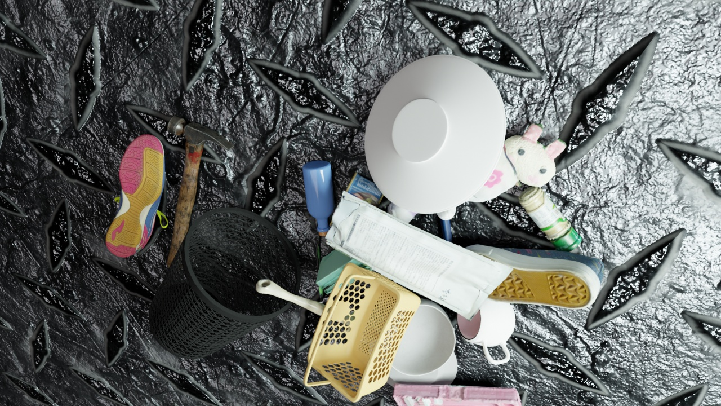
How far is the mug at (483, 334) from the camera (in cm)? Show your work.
Opposite edges: (490, 299), (490, 363)
Physical size parallel to the image plane ≈ 10.6 cm
Apparent size = 363 - 299 = 64 px
Focal length ≈ 520 px
Depth = focal length × physical size / apparent size = 520 × 10.6 / 64 = 86.1 cm
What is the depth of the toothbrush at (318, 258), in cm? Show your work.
Opposite edges: (314, 218), (318, 301)
Physical size parallel to the image plane ≈ 15.4 cm
Apparent size = √((318 - 314)² + (301 - 218)²) = 83 px
Depth = focal length × physical size / apparent size = 520 × 15.4 / 83 = 96.5 cm
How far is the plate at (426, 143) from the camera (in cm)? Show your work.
Opposite edges: (435, 54), (435, 213)
Physical size parallel to the image plane ≈ 22.6 cm
Apparent size = 213 - 54 = 159 px
Depth = focal length × physical size / apparent size = 520 × 22.6 / 159 = 73.9 cm
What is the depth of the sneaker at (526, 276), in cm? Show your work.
Opposite edges: (468, 249), (601, 261)
Physical size parallel to the image plane ≈ 20.5 cm
Apparent size = √((601 - 468)² + (261 - 249)²) = 134 px
Depth = focal length × physical size / apparent size = 520 × 20.5 / 134 = 79.6 cm
